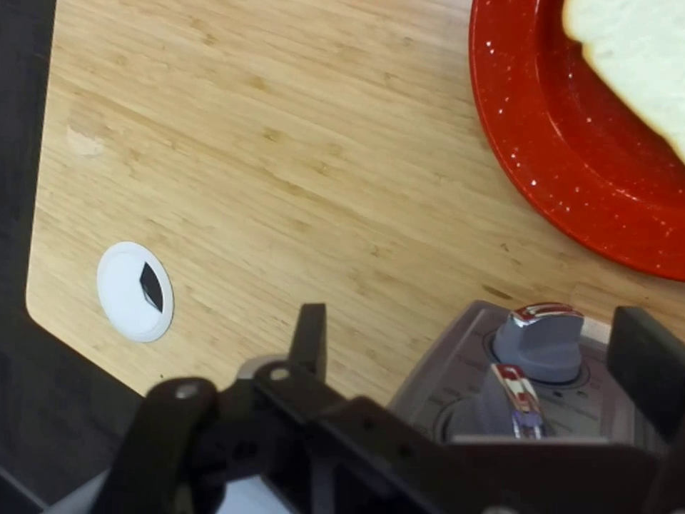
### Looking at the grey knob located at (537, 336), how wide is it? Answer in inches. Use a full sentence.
The breadth of the grey knob located at (537, 336) is about 1.4 in.

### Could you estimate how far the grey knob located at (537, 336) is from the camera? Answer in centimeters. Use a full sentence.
The range from the camera to the grey knob located at (537, 336) is 20.3 cm.

